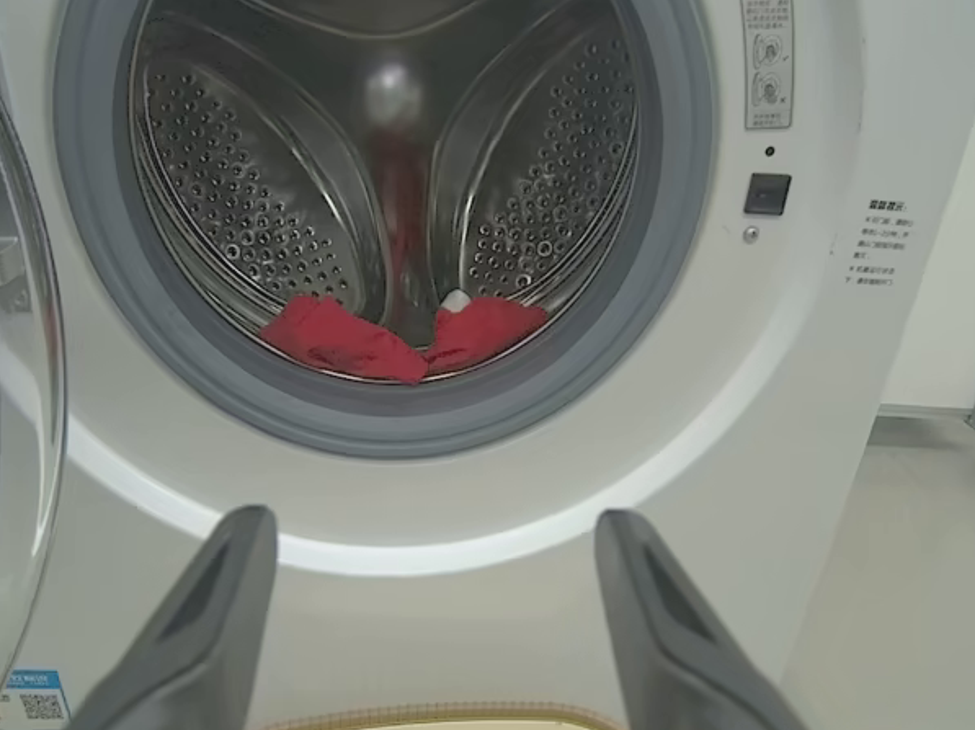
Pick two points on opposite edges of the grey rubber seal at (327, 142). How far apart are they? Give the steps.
True size: about 32.1 cm
Opposite edges: (56, 142), (712, 142)
Apparent size = 712 - 56 = 656 px
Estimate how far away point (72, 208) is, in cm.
39.8
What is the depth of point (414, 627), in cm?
51.6
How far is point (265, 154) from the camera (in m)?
0.691
